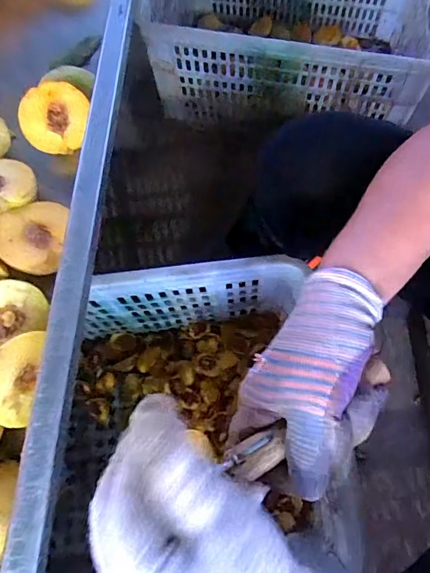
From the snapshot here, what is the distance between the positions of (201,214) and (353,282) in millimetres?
623

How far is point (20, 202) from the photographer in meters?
0.391

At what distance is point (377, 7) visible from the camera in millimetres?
896

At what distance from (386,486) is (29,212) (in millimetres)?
672

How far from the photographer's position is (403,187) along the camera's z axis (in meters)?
0.294

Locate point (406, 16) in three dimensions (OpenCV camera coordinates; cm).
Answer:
(44.6, -63.0, 87.5)

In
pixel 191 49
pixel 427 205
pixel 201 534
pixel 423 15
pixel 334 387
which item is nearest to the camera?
pixel 201 534

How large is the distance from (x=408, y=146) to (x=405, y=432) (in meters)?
0.574

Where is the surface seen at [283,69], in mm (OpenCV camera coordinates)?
(122, -385, 705)

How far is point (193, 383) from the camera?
2.411ft

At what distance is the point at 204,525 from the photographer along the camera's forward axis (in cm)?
21.7

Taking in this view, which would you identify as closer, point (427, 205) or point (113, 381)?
point (427, 205)

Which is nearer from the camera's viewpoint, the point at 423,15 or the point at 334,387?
the point at 334,387

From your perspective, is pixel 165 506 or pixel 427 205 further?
pixel 427 205

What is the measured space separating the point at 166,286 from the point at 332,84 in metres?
0.474

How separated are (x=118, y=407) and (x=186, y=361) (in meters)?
0.131

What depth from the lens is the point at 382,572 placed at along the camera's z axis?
67.4 cm

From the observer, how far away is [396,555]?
0.686 m

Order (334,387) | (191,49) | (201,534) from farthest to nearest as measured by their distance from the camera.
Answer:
(191,49) > (334,387) > (201,534)

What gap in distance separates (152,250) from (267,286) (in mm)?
334

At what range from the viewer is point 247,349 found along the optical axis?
0.749 m

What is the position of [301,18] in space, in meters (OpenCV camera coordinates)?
(0.220, -0.685, 0.990)

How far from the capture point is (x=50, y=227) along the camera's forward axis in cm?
39.5
